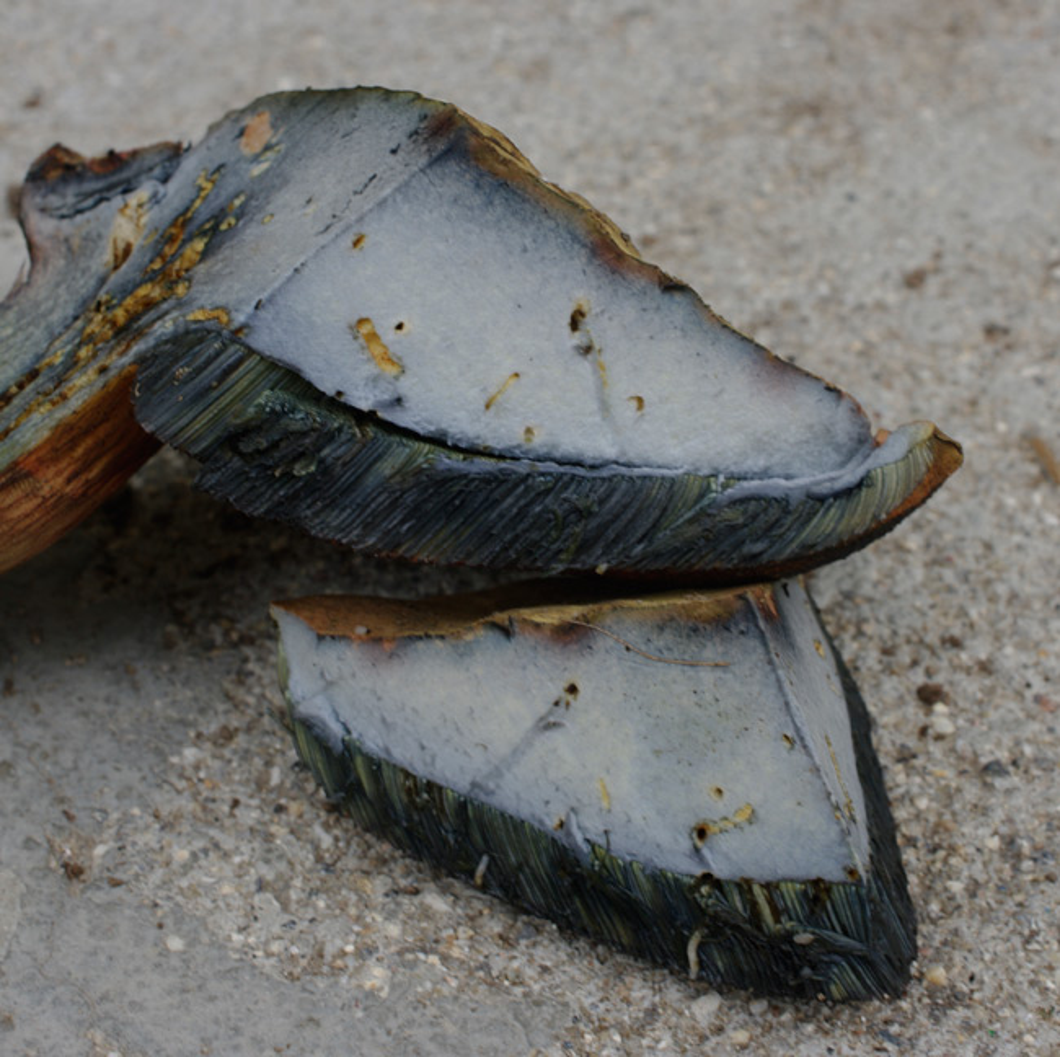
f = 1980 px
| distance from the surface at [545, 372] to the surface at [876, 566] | 2 inches. |
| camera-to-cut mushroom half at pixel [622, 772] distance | 6 inches. |
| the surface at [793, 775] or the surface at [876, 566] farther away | The surface at [876, 566]. |
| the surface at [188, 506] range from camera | 8 inches. |
